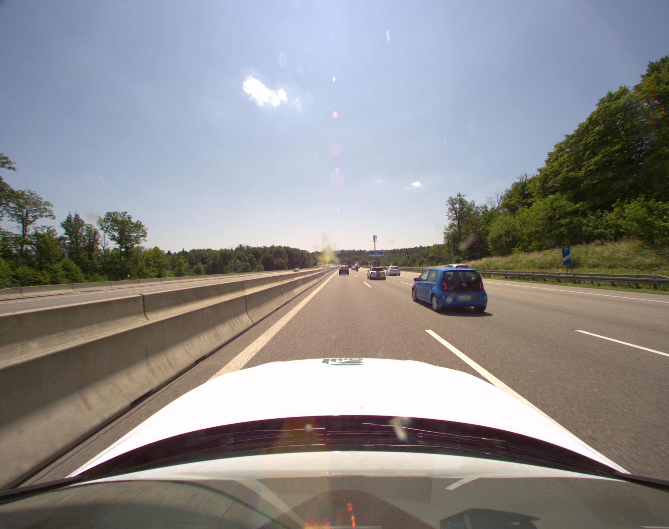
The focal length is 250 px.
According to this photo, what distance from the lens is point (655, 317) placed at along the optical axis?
23.8 ft

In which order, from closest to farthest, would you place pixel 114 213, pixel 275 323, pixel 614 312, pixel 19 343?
pixel 19 343 < pixel 275 323 < pixel 614 312 < pixel 114 213

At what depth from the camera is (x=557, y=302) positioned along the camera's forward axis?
10.3 metres

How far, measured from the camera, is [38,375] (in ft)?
6.77

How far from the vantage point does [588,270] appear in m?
20.7

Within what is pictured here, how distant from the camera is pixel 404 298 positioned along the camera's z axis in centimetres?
1143

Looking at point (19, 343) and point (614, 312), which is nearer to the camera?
point (19, 343)

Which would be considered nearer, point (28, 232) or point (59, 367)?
point (59, 367)

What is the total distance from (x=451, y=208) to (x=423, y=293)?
79.6 meters

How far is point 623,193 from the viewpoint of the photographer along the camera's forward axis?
80.2 feet

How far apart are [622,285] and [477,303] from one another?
1728 centimetres

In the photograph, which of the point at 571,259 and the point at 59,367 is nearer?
the point at 59,367

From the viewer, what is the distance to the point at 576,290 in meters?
14.8

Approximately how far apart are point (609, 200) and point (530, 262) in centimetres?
889

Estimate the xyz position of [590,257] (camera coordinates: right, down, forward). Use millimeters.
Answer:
(21500, -502, 21456)

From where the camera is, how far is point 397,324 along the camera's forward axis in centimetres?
647

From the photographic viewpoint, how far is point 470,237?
65176 millimetres

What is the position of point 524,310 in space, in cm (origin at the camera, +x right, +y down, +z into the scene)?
(615, 156, 831)

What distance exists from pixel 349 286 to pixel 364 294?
5594 mm

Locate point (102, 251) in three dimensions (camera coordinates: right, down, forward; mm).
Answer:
(-57471, -2863, 60812)

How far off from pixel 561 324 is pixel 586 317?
1.76 m

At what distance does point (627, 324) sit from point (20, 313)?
12391mm

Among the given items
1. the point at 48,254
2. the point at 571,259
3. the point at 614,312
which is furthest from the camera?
the point at 48,254
